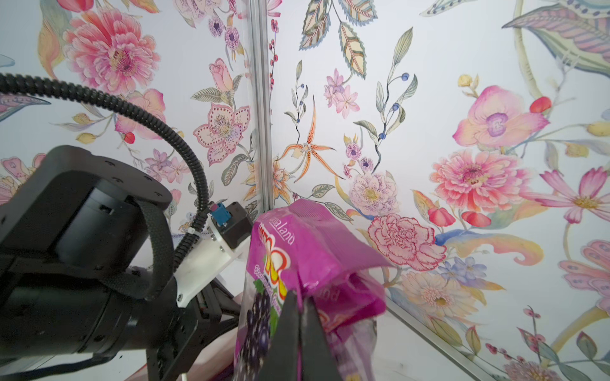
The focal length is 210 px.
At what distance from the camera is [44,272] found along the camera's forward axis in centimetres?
11.5

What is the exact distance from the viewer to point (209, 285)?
0.707 feet

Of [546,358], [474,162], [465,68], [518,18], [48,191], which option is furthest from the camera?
[546,358]

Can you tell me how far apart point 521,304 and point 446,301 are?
119 mm

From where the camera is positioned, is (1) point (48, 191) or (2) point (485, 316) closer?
(1) point (48, 191)

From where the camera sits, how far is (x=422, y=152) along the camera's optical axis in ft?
1.284

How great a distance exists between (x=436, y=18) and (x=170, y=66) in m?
0.480

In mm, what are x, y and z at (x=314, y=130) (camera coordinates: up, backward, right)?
(125, -542, 42)

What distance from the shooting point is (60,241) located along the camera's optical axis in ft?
0.385

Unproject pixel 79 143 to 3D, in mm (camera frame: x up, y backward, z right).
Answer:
(64, -377, -387)

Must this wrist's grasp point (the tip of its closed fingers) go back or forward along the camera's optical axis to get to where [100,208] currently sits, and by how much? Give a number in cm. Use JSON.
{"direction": "forward", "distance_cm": 2.8}

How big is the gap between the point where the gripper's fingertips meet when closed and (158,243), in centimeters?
9.9

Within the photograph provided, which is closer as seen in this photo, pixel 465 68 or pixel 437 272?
pixel 465 68

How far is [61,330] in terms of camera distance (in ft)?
0.427

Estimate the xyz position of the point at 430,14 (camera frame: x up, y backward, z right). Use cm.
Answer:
(23.3, -31.5, 19.8)

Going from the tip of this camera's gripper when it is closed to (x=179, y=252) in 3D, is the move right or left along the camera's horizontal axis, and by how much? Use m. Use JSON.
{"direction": "left", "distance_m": 0.099}

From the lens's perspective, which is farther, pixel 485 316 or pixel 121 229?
pixel 485 316

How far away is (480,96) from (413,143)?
0.368 feet

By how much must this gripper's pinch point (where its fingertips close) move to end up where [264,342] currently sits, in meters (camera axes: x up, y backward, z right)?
(-0.022, -0.009, -0.017)

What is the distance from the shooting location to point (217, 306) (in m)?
0.201

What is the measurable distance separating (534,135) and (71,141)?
28.24 inches

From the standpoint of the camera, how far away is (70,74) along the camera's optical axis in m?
0.340

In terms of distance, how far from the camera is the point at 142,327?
164 mm

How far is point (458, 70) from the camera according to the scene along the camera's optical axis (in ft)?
1.039

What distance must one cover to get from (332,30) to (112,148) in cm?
48.2

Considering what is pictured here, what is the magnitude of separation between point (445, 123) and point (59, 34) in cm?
61.3

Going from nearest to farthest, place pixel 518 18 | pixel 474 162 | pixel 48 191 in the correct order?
pixel 48 191 → pixel 518 18 → pixel 474 162
